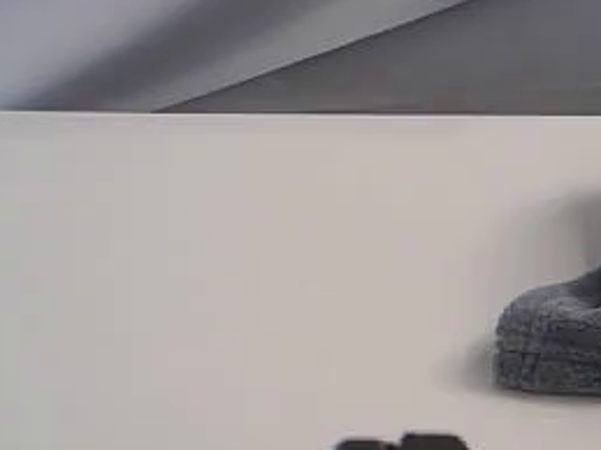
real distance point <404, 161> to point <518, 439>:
227 millimeters
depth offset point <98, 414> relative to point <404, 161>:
-160 millimeters
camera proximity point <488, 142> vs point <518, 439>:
point <518, 439>
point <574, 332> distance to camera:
414 millimeters
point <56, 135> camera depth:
666 millimeters
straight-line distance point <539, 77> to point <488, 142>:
433 millimeters
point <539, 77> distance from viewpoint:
1020 millimeters
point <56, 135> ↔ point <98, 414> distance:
265 millimeters
